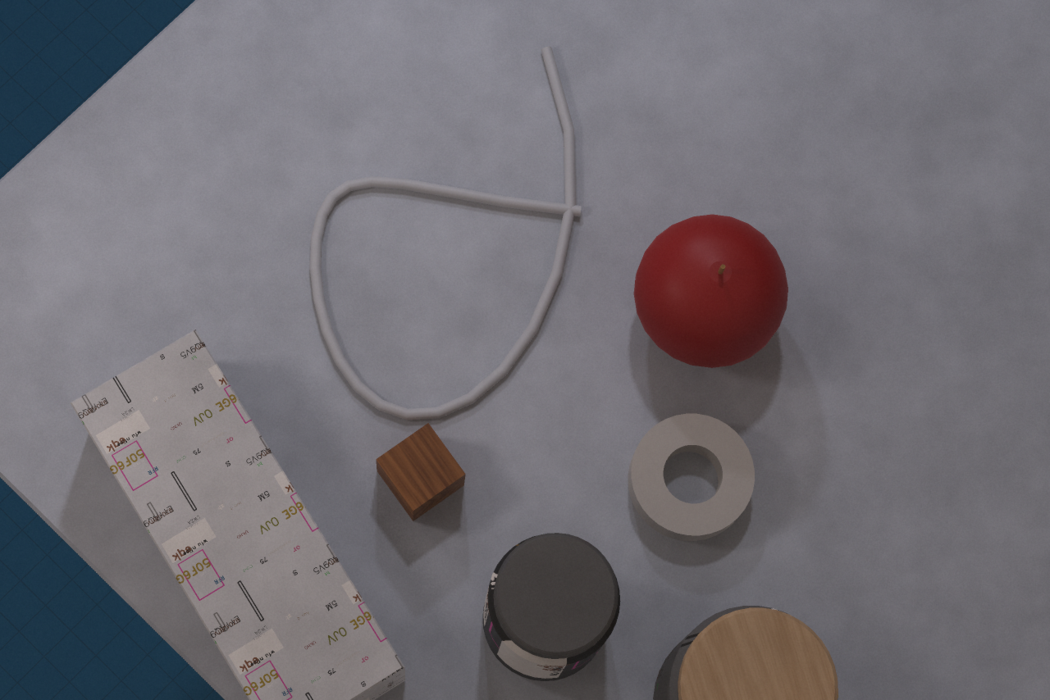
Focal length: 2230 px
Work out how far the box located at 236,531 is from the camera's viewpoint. Around 44.1 in.
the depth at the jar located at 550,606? Around 42.7 in.
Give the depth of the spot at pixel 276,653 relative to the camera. Around 43.6 in.
